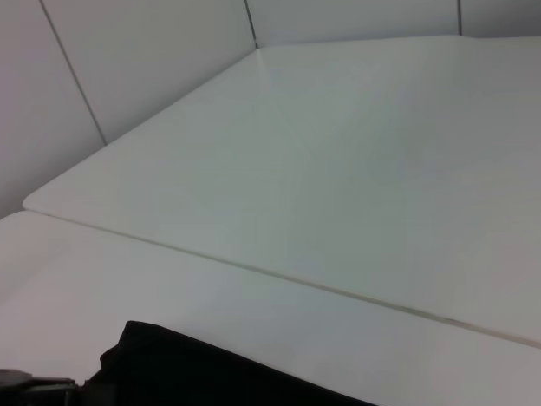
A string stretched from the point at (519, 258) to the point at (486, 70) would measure 40.1 centimetres.
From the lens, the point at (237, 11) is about 103.1 centimetres away.
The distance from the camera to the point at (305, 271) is 45.2 centimetres.
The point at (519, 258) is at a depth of 40.4 centimetres.
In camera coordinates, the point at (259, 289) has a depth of 44.8 centimetres.
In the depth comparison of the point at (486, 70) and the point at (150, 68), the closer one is the point at (486, 70).
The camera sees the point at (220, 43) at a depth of 101.7 centimetres.
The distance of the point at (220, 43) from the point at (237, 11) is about 7.4 centimetres.
